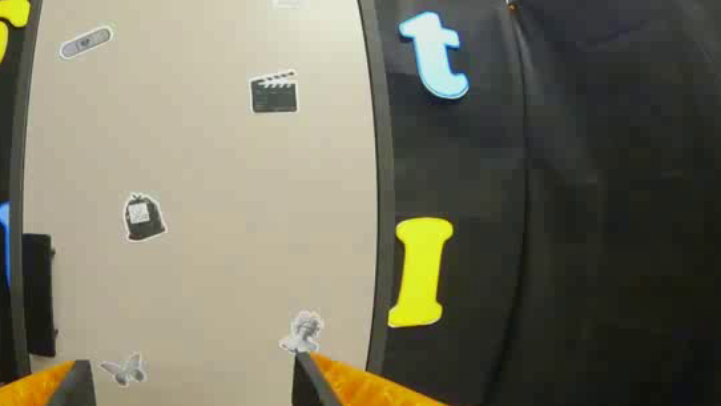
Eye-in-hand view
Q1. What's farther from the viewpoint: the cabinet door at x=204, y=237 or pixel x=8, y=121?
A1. pixel x=8, y=121

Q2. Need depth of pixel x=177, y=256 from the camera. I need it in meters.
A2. 0.358

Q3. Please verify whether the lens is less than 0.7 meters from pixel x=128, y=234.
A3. Yes

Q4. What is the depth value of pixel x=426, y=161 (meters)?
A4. 1.035

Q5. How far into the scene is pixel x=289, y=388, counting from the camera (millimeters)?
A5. 382

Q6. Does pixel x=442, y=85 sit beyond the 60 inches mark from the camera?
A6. No

